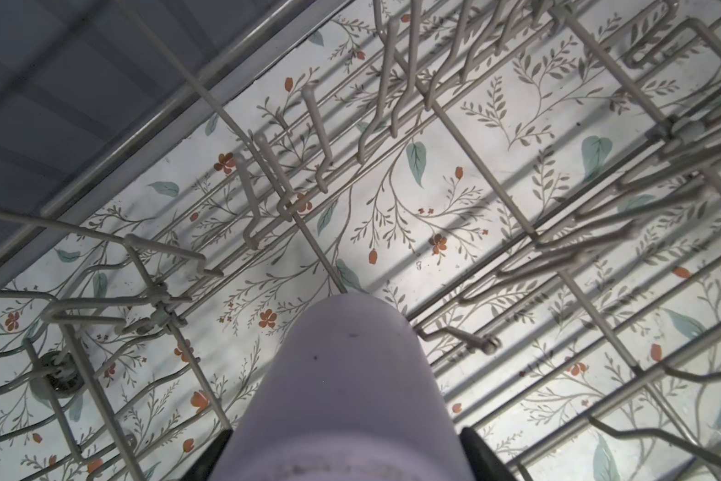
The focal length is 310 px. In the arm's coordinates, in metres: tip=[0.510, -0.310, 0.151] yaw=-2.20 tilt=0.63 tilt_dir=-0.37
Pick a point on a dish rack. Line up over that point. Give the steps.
Dish rack: at (425, 73)
Spot straight below the gripper: (376, 374)
Gap right in the picture ~ 0.042 m
Gap up in the picture ~ 0.210 m
Picture right, in the arm's axes = (cos(yaw), sin(yaw)) = (cos(-2.20), sin(-2.20)) = (-0.589, -0.808)
Picture up, in the arm's axes = (-sin(yaw), cos(yaw)) = (0.808, -0.589)
Move = gap right * picture right + gap up * picture up = 0.042 * (-0.589, -0.808) + 0.210 * (0.808, -0.589) = (0.145, -0.158) m
Goal = tip + move = (0.510, -0.310) + (0.145, -0.158) = (0.655, -0.468) m
Distance to move = sqrt(0.145**2 + (-0.158)**2) = 0.214 m
Lined up before the move (within 0.02 m)? 0.214 >= 0.02, so no
